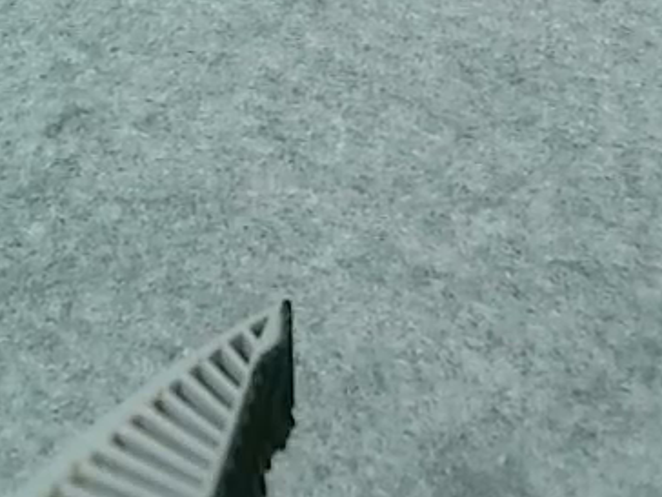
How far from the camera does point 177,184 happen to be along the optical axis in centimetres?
25.2

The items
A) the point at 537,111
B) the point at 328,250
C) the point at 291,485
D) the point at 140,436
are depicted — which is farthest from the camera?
the point at 537,111

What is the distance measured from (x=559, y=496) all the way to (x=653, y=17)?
0.20m

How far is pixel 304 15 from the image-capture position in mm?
305

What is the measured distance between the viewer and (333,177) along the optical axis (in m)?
0.26

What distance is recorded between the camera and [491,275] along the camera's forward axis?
23.5 centimetres

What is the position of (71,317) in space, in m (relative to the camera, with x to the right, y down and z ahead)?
(-0.069, 0.018, 0.222)

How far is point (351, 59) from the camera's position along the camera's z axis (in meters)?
0.29

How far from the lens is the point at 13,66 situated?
11.06 inches

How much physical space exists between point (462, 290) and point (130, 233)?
9.7 centimetres

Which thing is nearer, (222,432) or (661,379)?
(222,432)

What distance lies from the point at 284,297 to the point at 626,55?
0.539ft

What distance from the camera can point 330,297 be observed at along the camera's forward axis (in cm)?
22.8

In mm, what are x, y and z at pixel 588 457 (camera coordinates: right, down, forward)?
(63, 51, 204)

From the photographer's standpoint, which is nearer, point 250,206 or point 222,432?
point 222,432

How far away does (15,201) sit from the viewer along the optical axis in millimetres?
246

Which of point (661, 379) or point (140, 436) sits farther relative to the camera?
point (661, 379)

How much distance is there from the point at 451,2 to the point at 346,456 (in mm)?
188

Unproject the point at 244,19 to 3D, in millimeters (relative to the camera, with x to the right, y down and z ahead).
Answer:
(-32, -86, 303)

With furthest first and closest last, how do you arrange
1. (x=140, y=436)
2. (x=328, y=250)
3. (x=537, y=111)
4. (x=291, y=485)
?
1. (x=537, y=111)
2. (x=328, y=250)
3. (x=291, y=485)
4. (x=140, y=436)

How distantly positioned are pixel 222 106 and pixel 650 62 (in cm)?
15.6

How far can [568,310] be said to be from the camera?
0.23m

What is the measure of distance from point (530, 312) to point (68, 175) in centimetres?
14.3
